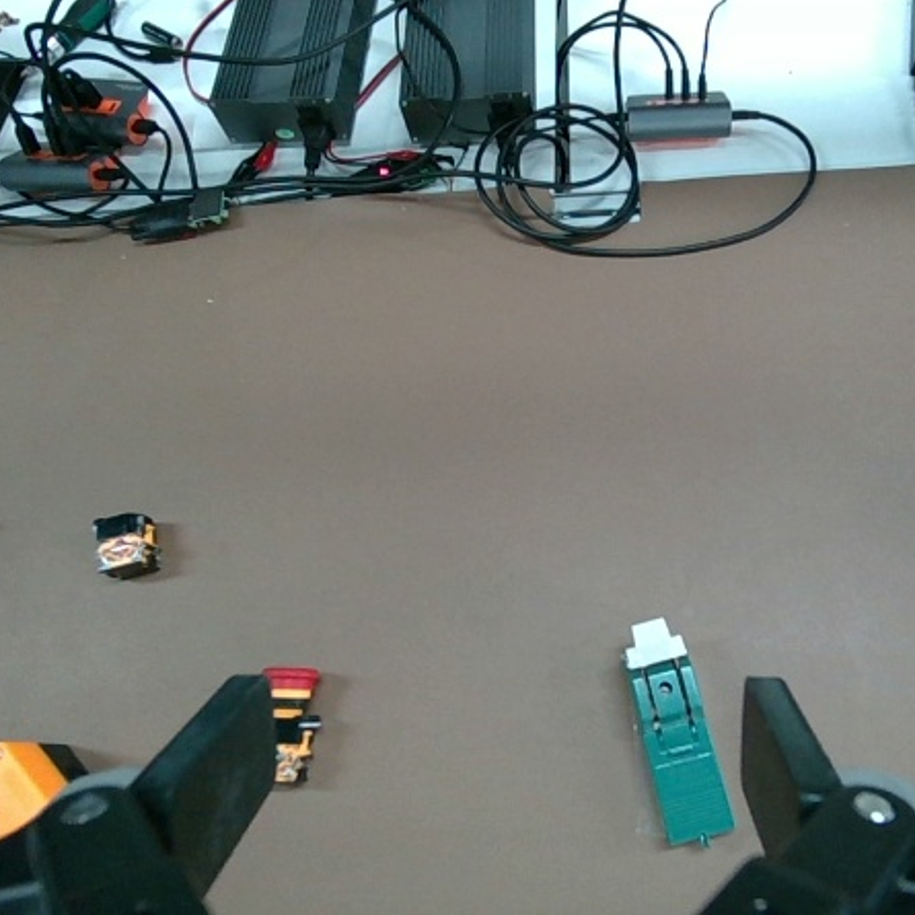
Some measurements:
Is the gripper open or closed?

The gripper is open, with its fingers wide apart.

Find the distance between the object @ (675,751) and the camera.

around 19.9 in

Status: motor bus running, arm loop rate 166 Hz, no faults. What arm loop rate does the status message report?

The reported arm loop rate is 166 Hz.

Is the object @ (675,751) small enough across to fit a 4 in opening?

yes

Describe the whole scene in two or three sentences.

A brown surface fills most of the view, with a green and white part on the right and small black and orange parts on the left. Two dark gripper fingers reach in from the bottom corners. Along the top, black cables, grey metal boxes and other electronics sit on a white surface.

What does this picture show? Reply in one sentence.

It shows a robot gripper's two dark fingers above a brown surface with a few small electrical-looking parts on it, and cables and electronics along the top edge.

